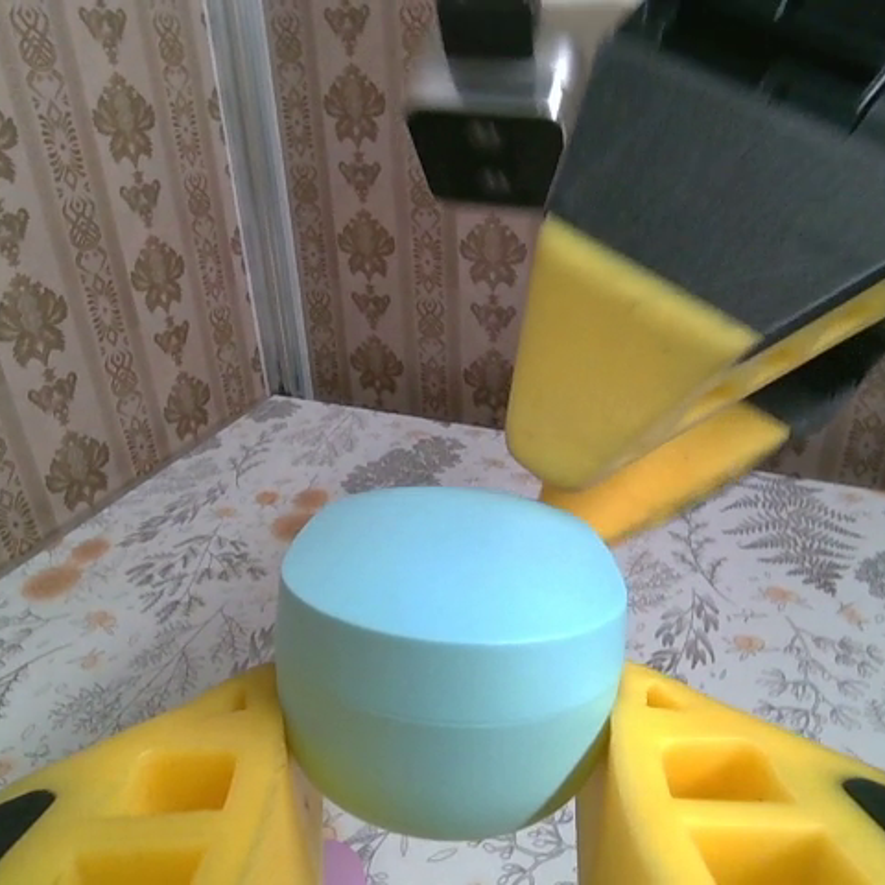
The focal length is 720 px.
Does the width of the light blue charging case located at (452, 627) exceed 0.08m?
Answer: No.
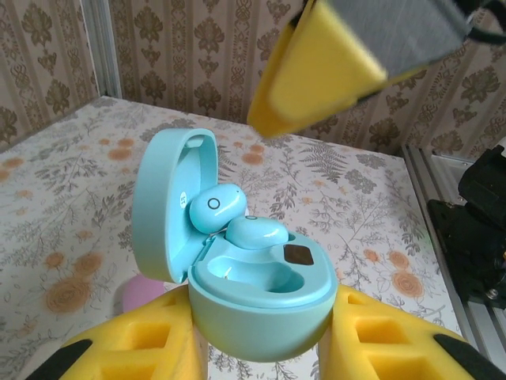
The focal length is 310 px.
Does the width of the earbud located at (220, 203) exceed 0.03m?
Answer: No.
